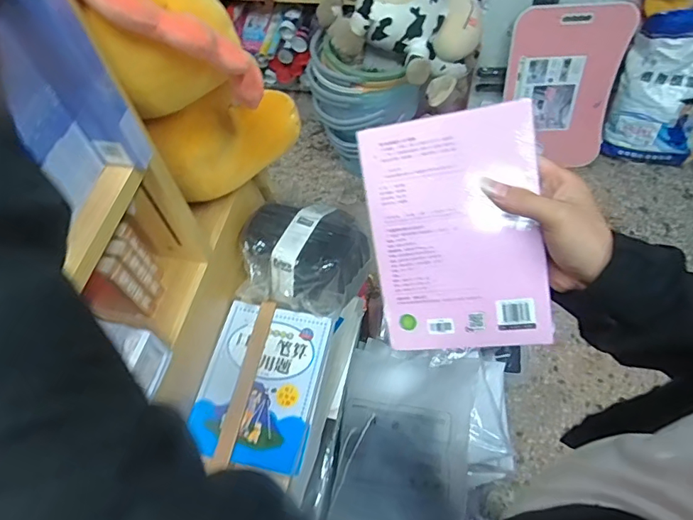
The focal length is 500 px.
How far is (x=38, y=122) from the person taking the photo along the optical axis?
0.533 m

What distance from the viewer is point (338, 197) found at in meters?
1.962

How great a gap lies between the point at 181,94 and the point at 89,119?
11.8 centimetres

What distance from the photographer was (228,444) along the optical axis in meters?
0.879

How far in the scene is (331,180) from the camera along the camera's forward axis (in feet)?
6.612

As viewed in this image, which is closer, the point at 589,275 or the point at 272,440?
the point at 589,275

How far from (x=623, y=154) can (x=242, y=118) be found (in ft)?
5.461

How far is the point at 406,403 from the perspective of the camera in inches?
45.81

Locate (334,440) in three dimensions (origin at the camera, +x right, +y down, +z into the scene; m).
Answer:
(-0.027, 0.409, 1.126)

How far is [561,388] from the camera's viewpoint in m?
1.518

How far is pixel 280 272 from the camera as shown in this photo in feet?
3.215

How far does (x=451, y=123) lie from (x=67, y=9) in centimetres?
37.4

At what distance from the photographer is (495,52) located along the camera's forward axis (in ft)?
5.701

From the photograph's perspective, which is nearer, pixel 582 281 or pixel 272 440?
pixel 582 281

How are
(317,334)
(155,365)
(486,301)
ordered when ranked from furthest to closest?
(317,334), (155,365), (486,301)

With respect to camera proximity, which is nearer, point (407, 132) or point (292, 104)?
point (407, 132)

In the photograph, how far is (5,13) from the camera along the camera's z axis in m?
0.453

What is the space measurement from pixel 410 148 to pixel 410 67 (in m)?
1.154

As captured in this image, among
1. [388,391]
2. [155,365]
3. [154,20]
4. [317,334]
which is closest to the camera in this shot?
[154,20]

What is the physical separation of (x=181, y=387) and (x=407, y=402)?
515 millimetres

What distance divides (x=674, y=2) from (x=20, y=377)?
6.835 ft

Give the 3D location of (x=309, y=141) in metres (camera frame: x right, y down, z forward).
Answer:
(-0.159, -0.518, 2.158)

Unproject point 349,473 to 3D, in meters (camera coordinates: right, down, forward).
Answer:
(0.007, 0.466, 1.082)
